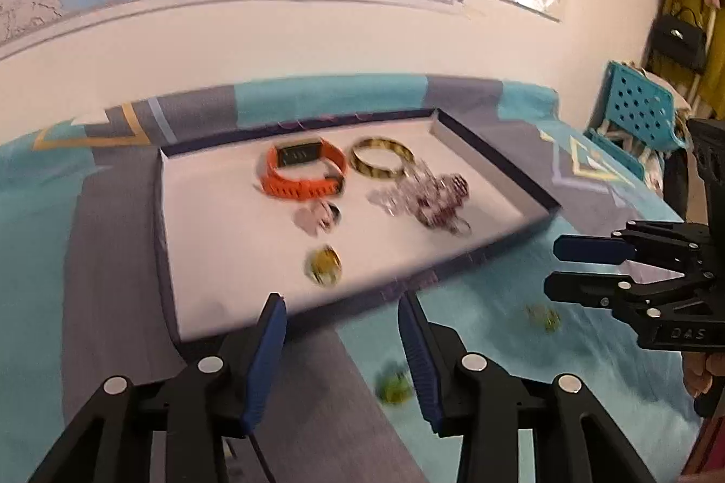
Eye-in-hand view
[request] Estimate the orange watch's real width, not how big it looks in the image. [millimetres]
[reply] Probably around 73 mm.
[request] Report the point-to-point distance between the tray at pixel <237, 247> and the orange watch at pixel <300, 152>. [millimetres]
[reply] Around 107 mm.
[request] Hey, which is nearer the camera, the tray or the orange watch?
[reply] The closer one is the tray.
